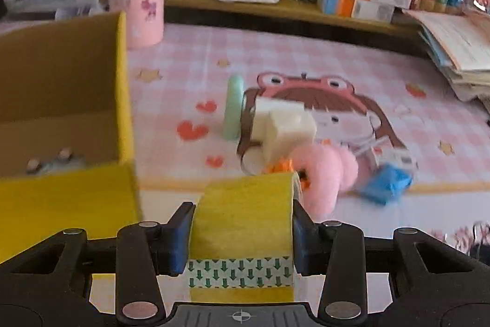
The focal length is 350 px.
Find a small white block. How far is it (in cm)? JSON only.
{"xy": [289, 128], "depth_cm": 30.8}
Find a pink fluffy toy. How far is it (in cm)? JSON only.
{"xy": [328, 168], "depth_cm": 28.1}
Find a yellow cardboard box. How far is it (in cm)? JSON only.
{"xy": [39, 90], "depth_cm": 32.5}
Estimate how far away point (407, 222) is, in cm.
29.7
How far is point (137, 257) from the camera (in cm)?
7.9
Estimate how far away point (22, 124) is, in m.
0.34
